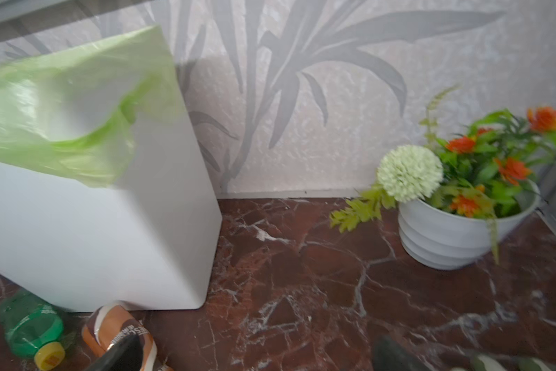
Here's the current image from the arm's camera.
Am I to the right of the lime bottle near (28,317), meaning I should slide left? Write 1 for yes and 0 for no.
1
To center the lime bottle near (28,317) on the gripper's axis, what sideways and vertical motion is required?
33.3 cm left / 20.4 cm down
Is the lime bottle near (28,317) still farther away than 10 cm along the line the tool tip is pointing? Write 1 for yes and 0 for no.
1
